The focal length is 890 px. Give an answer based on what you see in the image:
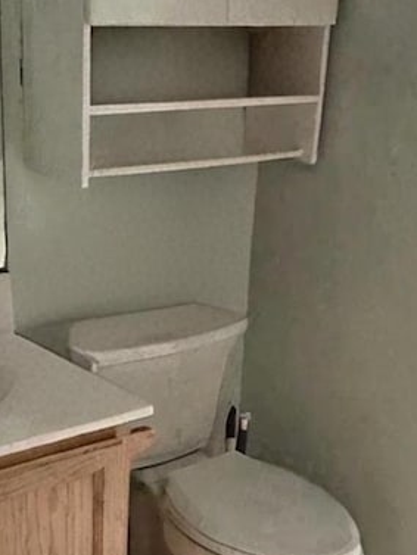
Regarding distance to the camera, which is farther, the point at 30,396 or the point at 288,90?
the point at 288,90

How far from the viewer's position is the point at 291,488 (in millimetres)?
2030

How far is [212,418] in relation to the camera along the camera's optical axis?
221 cm

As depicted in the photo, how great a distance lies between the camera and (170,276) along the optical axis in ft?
7.42

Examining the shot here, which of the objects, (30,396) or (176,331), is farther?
(176,331)

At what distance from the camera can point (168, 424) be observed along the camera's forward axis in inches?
82.6

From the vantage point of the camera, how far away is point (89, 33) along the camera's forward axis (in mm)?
1713

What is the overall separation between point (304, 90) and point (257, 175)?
30 cm

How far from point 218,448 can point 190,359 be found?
0.32m

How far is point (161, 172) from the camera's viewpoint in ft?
7.00

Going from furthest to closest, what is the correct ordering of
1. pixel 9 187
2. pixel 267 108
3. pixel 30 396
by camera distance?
1. pixel 267 108
2. pixel 9 187
3. pixel 30 396

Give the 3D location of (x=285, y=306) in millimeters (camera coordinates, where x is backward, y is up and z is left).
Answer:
(-2368, -80, -198)

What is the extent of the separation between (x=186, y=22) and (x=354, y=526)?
1.11 m

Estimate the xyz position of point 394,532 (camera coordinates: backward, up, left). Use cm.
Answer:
(-213, -61, -44)

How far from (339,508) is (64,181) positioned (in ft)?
3.09

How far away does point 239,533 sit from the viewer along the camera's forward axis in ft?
6.06

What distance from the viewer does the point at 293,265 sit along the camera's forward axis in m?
2.32

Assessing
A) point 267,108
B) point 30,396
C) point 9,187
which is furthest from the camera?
point 267,108

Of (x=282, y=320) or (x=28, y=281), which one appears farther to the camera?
(x=282, y=320)

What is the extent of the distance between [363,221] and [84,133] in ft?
2.38

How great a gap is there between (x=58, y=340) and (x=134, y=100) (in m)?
0.57

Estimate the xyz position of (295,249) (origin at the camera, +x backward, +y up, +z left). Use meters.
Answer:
(-2.31, 0.07, -0.22)

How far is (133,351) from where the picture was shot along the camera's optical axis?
1.95m
